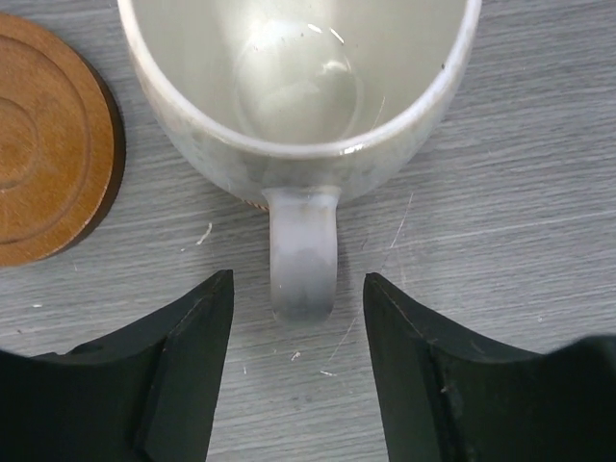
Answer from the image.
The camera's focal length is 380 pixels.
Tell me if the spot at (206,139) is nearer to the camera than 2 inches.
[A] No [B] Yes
A
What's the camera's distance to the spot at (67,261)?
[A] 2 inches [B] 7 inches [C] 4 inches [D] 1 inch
B
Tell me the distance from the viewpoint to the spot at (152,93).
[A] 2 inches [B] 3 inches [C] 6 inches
B
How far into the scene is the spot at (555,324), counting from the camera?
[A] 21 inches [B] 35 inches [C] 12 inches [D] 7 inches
D
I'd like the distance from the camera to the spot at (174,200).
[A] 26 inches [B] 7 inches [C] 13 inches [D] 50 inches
B
